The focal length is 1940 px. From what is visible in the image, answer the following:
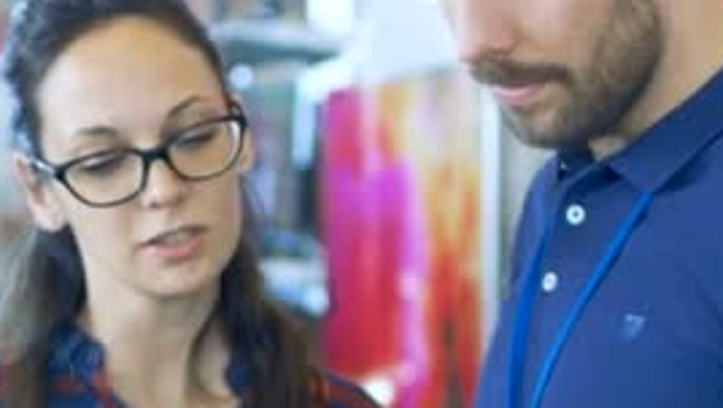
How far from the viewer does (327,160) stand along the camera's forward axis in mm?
4823

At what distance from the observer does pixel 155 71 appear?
1.88m

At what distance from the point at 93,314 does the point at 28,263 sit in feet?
0.37

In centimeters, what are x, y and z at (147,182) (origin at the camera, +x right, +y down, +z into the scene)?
(-20, -2, 184)

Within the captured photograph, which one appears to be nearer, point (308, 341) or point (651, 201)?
point (651, 201)

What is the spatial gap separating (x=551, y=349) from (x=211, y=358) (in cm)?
55

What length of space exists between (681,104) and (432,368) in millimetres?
2428

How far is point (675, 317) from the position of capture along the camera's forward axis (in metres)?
1.37

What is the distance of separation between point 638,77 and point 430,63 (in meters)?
2.55

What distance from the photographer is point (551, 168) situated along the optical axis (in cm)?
168

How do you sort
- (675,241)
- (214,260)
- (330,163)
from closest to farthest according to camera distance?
(675,241) → (214,260) → (330,163)

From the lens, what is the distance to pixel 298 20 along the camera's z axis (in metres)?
5.02

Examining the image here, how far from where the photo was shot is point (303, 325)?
2.03 m

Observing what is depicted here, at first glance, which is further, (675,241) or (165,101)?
(165,101)

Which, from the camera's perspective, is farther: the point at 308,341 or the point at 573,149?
the point at 308,341

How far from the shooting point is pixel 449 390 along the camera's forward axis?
148 inches

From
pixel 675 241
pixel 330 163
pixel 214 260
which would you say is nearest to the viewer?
pixel 675 241

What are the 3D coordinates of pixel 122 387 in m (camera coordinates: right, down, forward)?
(-0.23, 0.18, 1.87)

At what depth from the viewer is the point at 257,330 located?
1944mm

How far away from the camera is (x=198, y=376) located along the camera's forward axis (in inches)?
75.7

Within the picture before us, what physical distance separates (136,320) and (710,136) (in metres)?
0.67

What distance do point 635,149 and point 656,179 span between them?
41 mm

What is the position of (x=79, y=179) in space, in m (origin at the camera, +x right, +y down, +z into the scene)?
(-0.27, -0.02, 1.86)
